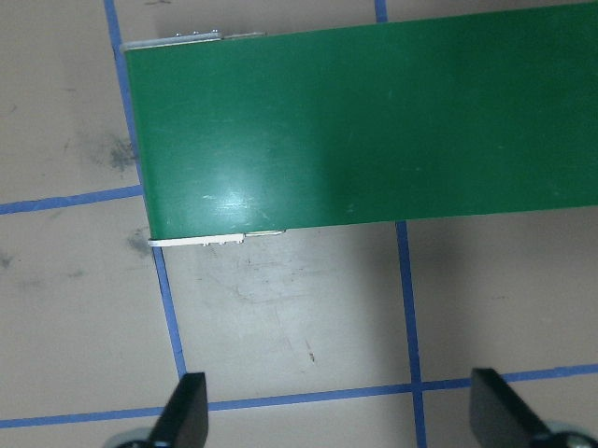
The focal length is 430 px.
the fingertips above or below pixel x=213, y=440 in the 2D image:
above
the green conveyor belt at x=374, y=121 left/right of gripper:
right
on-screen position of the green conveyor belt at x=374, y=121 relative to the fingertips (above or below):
above
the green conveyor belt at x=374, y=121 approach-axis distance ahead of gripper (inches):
7.5
